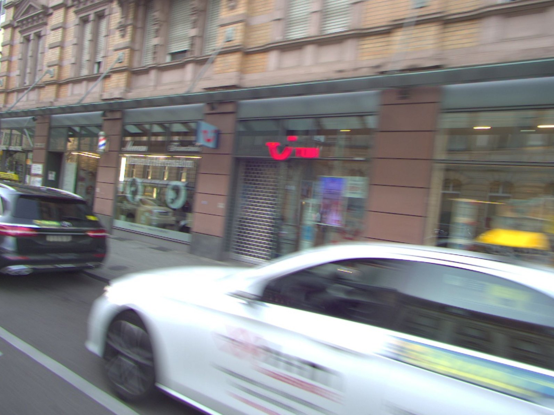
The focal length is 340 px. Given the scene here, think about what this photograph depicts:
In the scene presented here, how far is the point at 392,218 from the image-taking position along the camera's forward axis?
623 centimetres

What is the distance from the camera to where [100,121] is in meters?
11.2

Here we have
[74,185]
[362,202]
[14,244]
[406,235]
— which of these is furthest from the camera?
[74,185]

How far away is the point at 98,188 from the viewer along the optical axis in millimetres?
10895

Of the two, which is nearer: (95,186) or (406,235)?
(406,235)

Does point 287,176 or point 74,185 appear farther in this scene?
point 287,176

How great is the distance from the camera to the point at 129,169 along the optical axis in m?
10.7

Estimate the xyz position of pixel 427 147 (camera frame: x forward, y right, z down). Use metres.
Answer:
(6.03, 2.63, -1.01)

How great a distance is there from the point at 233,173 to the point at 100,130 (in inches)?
228

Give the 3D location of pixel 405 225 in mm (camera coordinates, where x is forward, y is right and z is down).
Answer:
(6134, 2297, 315)

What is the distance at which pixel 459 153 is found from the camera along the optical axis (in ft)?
26.6

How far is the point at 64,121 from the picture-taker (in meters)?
12.2

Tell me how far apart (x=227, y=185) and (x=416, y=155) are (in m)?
4.25

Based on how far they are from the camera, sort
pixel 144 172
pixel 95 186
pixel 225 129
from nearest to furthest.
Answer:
pixel 225 129 → pixel 95 186 → pixel 144 172

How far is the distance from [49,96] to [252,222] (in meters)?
10.3

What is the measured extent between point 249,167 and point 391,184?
3777 mm

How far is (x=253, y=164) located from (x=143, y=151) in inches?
144

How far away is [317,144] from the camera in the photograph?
326 inches

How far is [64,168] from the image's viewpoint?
39.7ft

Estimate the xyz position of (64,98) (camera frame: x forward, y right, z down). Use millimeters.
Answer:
(12772, -7915, -3904)

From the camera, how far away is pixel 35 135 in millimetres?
13172

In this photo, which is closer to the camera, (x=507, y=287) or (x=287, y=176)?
(x=507, y=287)

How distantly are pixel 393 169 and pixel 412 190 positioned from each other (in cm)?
51
